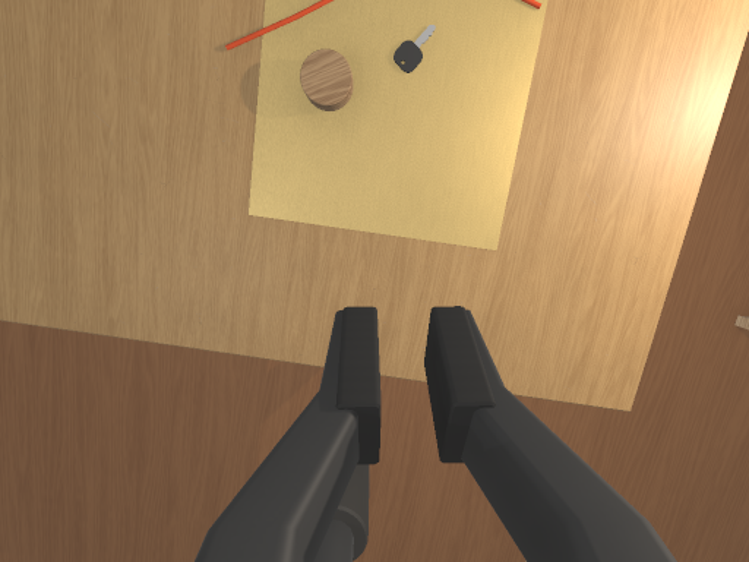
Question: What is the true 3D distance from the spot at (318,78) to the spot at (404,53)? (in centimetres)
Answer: 9.1 cm

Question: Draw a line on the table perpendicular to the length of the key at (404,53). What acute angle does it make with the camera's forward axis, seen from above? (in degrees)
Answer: 46°

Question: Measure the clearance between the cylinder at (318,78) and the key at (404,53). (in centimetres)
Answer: 4.5 cm

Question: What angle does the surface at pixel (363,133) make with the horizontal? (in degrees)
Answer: 0°

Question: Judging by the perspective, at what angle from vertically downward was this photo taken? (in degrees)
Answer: 11°

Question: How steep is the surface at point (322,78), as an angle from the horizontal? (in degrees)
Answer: 0°

